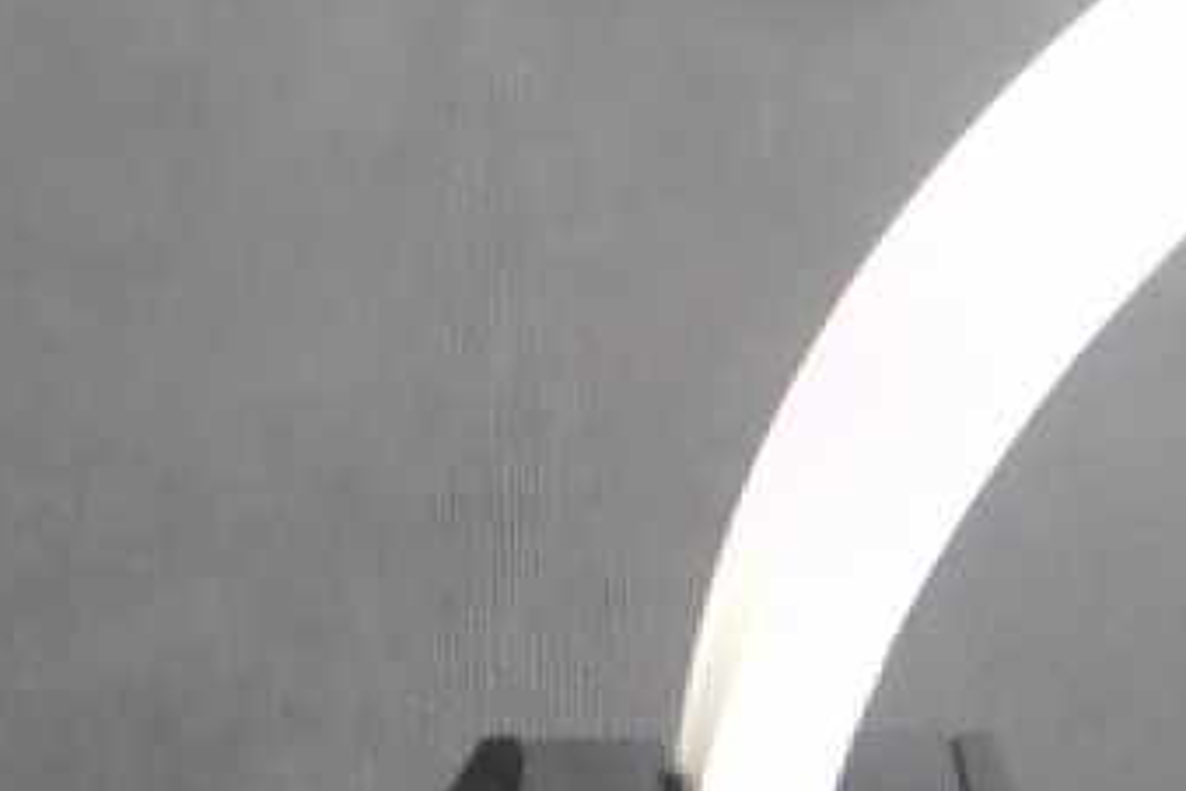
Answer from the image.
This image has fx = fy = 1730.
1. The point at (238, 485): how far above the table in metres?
0.000 m.
